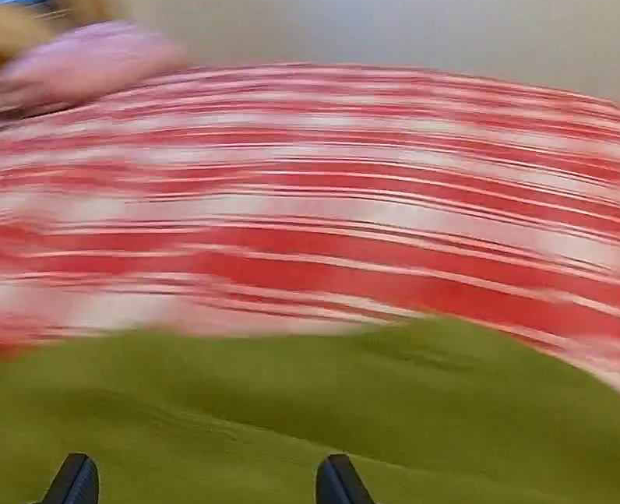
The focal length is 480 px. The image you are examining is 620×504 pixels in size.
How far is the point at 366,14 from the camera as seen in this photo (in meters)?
1.94

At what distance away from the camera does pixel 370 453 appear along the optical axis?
0.671 ft

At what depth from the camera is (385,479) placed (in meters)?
0.19

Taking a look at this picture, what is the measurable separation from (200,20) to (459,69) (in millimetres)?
1214

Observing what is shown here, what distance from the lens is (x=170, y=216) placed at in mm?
458

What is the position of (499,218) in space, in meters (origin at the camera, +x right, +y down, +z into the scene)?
(0.176, -0.036, 0.418)

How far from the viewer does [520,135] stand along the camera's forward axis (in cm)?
66.7

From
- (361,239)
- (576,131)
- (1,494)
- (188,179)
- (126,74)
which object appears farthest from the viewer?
(126,74)

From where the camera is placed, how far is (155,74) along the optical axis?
132.9 cm

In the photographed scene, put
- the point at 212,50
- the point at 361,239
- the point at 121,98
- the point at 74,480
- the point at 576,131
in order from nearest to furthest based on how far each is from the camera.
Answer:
the point at 74,480 → the point at 361,239 → the point at 576,131 → the point at 121,98 → the point at 212,50

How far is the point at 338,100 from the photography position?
0.84m

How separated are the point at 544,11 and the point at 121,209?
2015 millimetres

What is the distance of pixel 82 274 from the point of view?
37.5 centimetres

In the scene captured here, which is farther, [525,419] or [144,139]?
[144,139]

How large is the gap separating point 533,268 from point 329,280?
165mm

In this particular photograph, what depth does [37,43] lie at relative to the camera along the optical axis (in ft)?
4.72

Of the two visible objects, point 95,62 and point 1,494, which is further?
point 95,62

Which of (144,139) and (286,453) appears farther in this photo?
(144,139)

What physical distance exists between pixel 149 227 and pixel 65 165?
0.31 meters

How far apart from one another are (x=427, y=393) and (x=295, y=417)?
0.219 ft

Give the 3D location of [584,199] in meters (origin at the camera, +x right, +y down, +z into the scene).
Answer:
(0.310, -0.071, 0.472)

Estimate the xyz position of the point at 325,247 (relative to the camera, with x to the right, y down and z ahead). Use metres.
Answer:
(0.012, -0.004, 0.373)

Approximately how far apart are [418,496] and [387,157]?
429 millimetres
